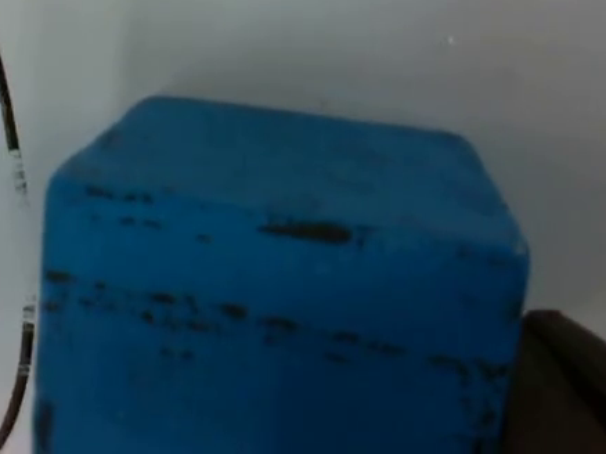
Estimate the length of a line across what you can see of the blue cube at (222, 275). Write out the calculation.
Real span ≈ 5.2 cm
Endpoints: (43, 275), (526, 275)
Span in pixels = 526 − 43 = 483 px
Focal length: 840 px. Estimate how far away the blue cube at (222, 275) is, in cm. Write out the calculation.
Distance from the camera = focal length × real span / span in pixels = 840 × 5.2 / 483 = 9.0 cm
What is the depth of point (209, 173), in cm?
10.1
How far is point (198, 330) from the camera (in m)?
0.094
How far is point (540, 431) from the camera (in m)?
0.086
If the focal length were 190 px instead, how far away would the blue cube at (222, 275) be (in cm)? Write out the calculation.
Distance from the camera = focal length × real span / span in pixels = 190 × 5.2 / 483 = 2.0 cm
